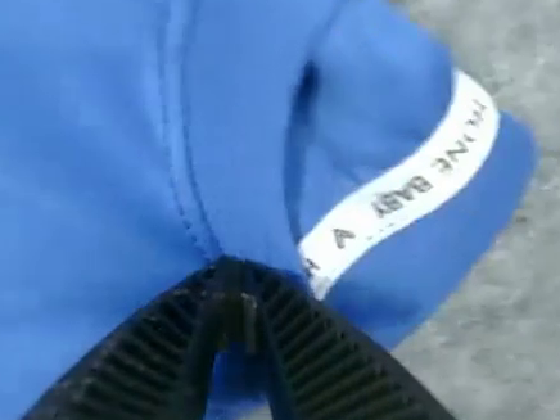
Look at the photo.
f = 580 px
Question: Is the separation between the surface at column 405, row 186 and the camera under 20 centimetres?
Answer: yes

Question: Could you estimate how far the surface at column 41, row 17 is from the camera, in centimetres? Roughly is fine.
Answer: around 10 centimetres

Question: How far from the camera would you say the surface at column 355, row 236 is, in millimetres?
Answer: around 118 millimetres

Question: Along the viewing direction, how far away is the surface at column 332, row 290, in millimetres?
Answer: around 122 millimetres

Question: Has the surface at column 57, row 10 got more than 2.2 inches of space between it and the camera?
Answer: yes

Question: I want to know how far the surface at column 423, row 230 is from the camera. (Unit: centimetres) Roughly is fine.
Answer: around 12 centimetres

